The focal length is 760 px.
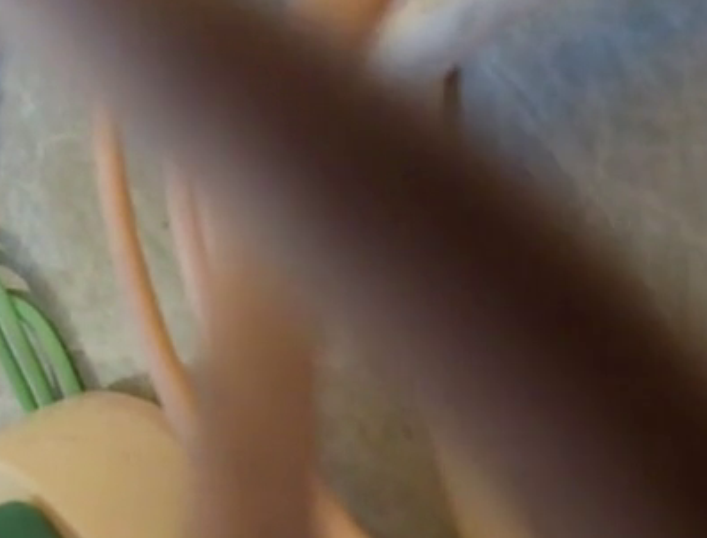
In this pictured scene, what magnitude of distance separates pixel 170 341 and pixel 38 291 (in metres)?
0.047

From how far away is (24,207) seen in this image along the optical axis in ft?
0.448

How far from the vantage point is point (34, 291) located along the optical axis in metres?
0.139

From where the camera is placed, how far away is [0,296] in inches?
5.69

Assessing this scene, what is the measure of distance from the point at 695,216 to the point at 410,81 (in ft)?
0.099

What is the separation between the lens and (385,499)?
0.089 meters

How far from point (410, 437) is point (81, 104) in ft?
0.252

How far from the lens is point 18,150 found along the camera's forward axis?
0.134 metres

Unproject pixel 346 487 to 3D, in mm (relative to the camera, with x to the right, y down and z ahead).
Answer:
(-1, 28, 93)

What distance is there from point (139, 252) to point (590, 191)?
0.225ft

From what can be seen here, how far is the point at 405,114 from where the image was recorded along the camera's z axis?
7.5cm

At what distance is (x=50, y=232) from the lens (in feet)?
0.430

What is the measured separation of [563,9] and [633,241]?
22 mm

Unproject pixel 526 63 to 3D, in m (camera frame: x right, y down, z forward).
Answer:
(0.016, -0.020, 0.068)

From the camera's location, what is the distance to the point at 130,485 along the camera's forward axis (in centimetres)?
9.0

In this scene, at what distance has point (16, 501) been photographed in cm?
8.6

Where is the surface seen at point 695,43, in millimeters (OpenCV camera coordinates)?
(29, -21, 57)
